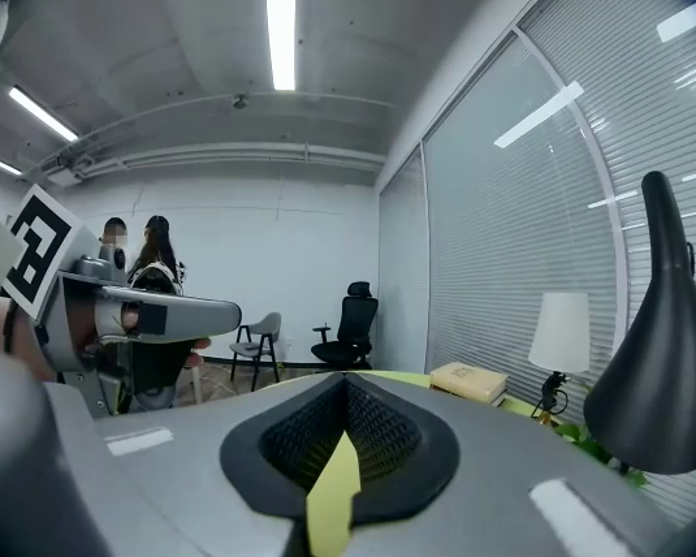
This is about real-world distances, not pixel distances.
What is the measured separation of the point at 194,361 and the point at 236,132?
3295 mm

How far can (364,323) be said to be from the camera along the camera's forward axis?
216.8cm

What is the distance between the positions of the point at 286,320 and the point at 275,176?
2000mm

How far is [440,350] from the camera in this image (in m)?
1.17

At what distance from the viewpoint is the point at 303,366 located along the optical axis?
2.40m

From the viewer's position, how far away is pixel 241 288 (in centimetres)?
232.7

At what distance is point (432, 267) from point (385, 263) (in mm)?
952

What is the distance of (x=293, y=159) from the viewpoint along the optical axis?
2.11 meters

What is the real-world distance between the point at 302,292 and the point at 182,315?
2.40 metres

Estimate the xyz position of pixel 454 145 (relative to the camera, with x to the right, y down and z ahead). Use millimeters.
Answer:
(699, -866, 1038)

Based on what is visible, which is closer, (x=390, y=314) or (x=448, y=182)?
(x=448, y=182)

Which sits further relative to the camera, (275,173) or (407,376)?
(275,173)

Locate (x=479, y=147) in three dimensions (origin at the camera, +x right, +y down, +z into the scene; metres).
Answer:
(0.726, -0.716, 0.839)

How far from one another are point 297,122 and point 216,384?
3.44 metres

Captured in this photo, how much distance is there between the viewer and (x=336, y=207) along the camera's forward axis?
259.6 cm

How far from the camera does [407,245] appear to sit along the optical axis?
67.67 inches

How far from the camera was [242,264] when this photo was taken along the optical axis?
7.701 feet

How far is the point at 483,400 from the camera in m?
0.46

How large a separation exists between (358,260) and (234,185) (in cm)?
204.4

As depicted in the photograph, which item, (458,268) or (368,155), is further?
(368,155)

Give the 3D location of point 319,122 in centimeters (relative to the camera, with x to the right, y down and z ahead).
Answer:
(-41.1, -224.5, 236.6)

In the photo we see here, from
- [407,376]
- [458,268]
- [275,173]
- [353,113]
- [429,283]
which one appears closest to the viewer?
[407,376]

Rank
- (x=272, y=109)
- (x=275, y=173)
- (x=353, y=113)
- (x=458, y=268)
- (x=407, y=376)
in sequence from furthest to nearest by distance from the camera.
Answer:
(x=275, y=173)
(x=353, y=113)
(x=272, y=109)
(x=458, y=268)
(x=407, y=376)
